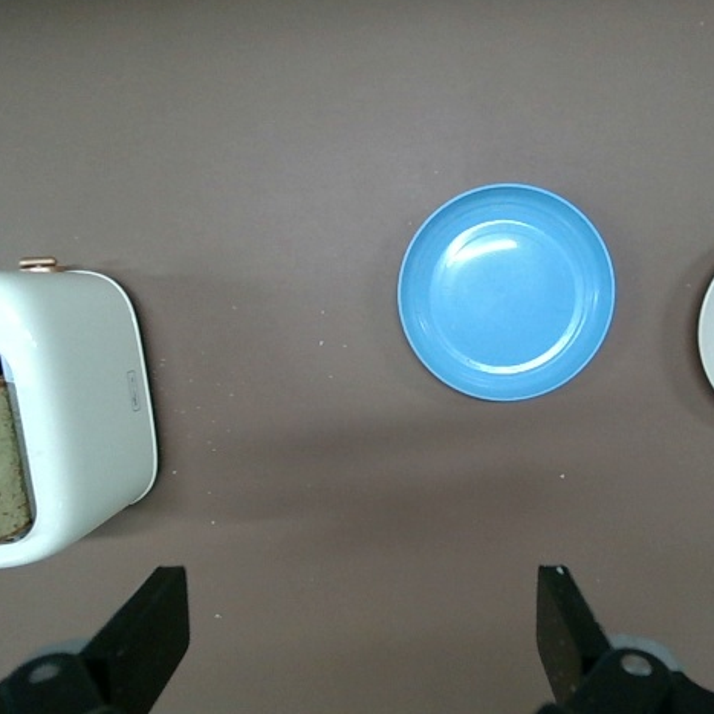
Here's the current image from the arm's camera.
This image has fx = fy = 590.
> How far are the fingers' ends from the toaster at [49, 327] (centimetres)? Leave out the unit.
37.9
> Is the gap between the fingertips and the blue plate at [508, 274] smaller than 30 cm? Answer yes or no.
no
